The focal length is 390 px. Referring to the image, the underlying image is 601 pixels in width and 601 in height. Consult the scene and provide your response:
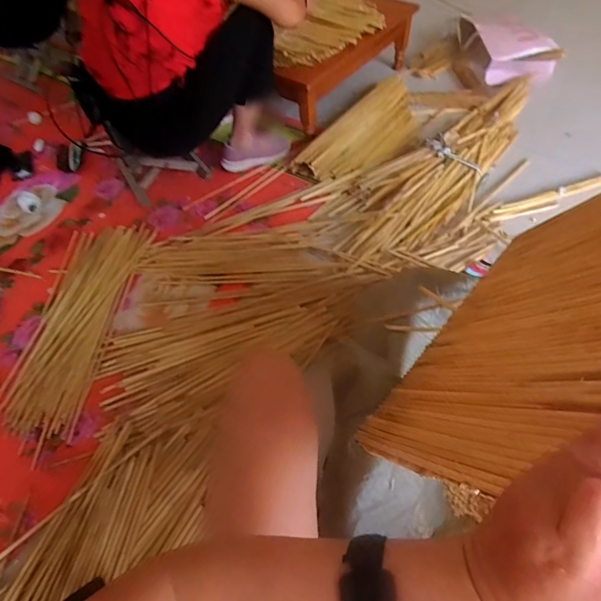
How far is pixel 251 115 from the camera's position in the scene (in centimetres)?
131.9

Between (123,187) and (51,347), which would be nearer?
(51,347)

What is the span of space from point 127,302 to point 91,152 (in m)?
0.730

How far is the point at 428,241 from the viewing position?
1140mm

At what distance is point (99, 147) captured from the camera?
147.8 cm

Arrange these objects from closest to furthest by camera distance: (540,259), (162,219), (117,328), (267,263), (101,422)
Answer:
(540,259) < (101,422) < (117,328) < (267,263) < (162,219)

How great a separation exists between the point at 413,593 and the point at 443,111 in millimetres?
1553

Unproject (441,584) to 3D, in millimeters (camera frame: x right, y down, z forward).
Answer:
(91, 184, 254)

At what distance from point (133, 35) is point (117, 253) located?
570 mm

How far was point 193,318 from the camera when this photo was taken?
1075 mm

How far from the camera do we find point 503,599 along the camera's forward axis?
0.770 ft

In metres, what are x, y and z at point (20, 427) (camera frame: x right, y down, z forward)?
(-0.644, 0.292, 0.901)

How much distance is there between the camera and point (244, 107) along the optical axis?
4.232 ft

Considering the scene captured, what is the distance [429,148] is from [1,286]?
137.2 cm

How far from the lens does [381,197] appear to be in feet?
4.030

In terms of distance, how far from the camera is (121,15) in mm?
946

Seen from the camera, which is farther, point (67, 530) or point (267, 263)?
point (267, 263)

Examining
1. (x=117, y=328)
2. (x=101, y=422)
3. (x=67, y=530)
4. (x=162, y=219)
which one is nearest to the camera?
(x=67, y=530)

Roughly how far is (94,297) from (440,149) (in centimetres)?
113.3

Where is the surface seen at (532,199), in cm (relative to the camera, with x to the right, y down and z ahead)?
(69.7, -30.4, 117.9)

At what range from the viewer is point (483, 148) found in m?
1.273

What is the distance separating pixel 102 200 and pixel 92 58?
1.424 ft

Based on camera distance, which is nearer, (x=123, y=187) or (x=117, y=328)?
(x=117, y=328)
